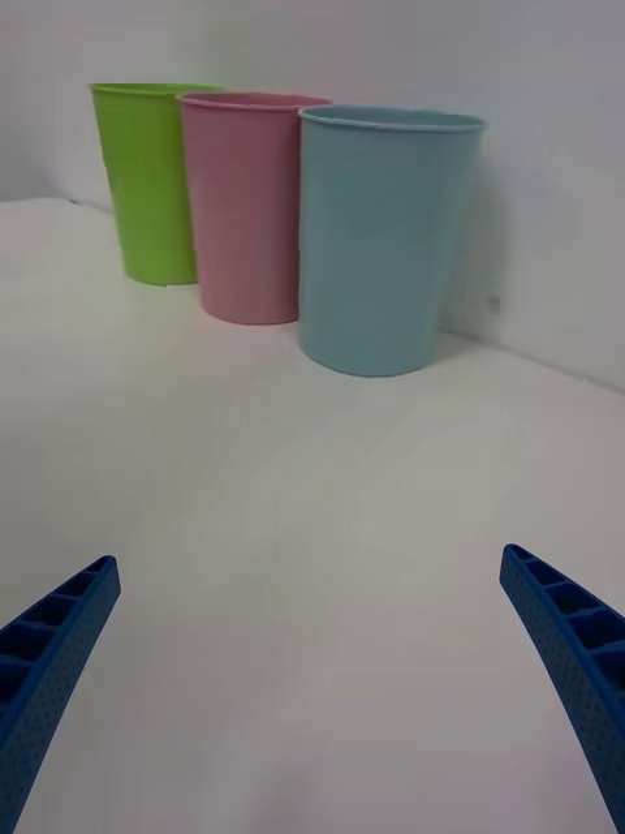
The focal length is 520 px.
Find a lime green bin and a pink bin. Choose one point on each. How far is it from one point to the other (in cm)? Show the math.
Lime green bin: pixel (139, 183), depth ≈ 60.9 cm
Pink bin: pixel (245, 210), depth ≈ 52.2 cm
Difference across the image ≈ 15.4 cm
Depth difference = 60.9 - 52.2 = 8.7 cm
Straight-line distance = sqrt(difference across the image^2 + depth difference^2) = sqrt(15.4^2 + 8.7^2) = 17.7 cm
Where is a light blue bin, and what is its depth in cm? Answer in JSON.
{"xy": [380, 248], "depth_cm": 44.0}
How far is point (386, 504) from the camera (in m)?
0.368
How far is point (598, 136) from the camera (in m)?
0.439
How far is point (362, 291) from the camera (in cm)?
46.5
